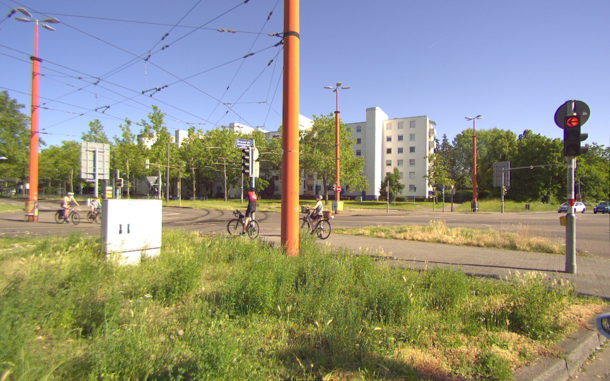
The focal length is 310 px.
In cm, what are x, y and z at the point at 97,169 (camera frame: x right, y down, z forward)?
(-1998, -210, 2971)

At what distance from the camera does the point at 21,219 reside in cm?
1947

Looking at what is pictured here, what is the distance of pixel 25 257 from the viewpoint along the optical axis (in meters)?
7.02

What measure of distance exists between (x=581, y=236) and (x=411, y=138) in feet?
202

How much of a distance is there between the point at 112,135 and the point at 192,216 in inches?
1396

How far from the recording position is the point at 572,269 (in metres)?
6.57

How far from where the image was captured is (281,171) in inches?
300

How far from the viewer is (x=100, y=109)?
14.7m

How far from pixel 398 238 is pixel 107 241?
29.3 ft

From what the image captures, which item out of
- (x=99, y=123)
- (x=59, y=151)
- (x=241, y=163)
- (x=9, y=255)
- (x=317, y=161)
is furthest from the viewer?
(x=59, y=151)

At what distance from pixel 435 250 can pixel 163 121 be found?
47.2m

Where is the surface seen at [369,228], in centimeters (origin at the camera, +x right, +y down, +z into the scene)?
(270, 150, 1366)

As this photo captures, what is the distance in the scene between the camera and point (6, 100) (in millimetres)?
55600

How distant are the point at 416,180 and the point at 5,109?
80434mm

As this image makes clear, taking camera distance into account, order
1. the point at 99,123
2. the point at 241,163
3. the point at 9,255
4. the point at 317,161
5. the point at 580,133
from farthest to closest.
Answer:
1. the point at 99,123
2. the point at 317,161
3. the point at 241,163
4. the point at 9,255
5. the point at 580,133

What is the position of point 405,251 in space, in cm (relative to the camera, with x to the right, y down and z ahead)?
(270, 155, 858)

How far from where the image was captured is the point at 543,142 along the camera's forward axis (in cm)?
5821

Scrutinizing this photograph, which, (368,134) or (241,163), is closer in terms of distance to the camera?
(241,163)

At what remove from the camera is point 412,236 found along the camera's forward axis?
11.7 metres

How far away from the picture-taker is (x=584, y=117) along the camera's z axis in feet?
21.3

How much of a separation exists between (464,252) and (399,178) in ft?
215

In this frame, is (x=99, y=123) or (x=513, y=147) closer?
(x=99, y=123)

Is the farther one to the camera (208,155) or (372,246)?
(208,155)
